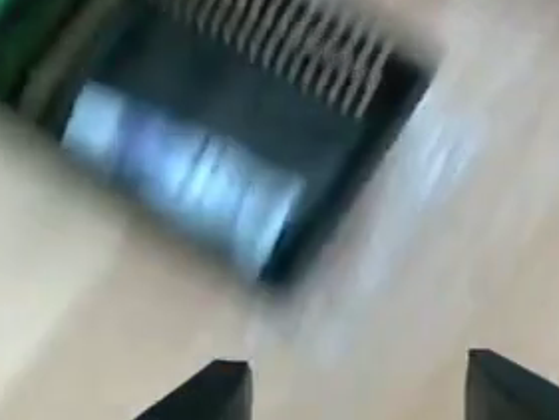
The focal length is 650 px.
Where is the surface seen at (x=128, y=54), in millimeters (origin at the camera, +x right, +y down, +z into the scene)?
(-69, -71, 303)

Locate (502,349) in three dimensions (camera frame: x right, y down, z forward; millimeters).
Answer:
(95, 60, 270)

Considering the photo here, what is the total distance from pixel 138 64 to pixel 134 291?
104mm

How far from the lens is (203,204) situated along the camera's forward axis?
0.895 ft

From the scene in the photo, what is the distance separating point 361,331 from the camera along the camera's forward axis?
0.27 meters

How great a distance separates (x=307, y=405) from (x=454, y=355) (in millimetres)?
66

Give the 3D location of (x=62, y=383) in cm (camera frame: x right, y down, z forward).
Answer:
(-9.2, 7.4, 27.0)

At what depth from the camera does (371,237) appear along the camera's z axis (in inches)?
11.12

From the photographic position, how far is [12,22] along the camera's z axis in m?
0.26

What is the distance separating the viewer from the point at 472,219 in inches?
11.17

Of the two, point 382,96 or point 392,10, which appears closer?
point 382,96

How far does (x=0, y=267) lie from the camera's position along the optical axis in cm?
28.3

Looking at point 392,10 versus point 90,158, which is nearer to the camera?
point 90,158

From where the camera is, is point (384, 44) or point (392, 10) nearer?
point (384, 44)

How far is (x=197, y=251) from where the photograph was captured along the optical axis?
11.12 inches

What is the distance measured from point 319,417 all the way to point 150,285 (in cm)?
9.2

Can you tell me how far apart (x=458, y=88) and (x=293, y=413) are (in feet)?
0.54

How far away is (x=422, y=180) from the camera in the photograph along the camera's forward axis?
0.947 feet

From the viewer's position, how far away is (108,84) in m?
0.30

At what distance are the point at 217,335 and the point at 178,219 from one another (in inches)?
2.05

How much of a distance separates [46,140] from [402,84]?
0.499 feet
